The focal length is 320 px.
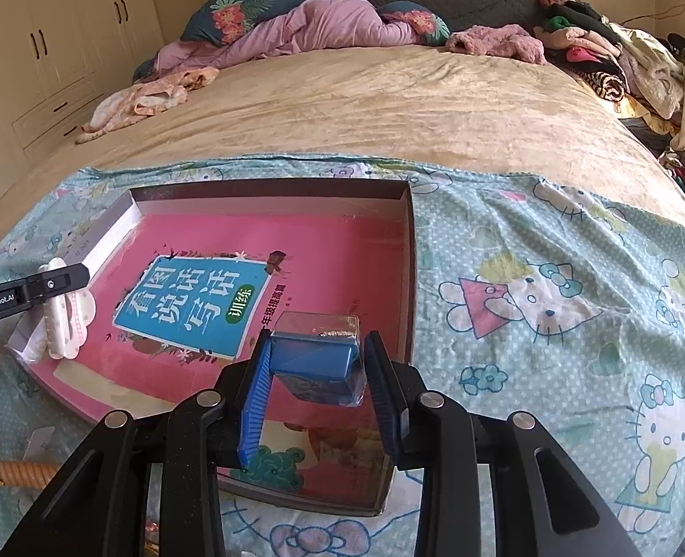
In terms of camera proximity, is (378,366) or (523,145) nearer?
(378,366)

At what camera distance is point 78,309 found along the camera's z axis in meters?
0.171

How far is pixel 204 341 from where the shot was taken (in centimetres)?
19.0

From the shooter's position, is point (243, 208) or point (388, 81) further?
point (388, 81)

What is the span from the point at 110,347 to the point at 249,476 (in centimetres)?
14.6

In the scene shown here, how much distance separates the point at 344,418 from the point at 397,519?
6.3 cm

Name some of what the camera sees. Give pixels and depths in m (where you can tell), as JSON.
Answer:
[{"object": "blue box", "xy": [312, 363], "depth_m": 0.110}, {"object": "tray", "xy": [410, 283]}]

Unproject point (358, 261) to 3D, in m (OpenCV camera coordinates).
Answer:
(0.012, -0.013, 0.231)

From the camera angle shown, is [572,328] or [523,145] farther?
[523,145]

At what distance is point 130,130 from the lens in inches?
24.23

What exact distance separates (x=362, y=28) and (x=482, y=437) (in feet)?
4.552

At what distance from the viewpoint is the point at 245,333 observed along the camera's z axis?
19.2cm

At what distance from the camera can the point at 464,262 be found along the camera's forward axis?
0.224 meters

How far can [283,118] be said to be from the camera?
467mm

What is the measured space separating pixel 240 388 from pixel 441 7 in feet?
6.273

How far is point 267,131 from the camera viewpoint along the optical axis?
42.9cm

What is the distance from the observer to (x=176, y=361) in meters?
0.181

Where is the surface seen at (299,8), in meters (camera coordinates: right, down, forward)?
(-0.160, -1.133, 0.955)
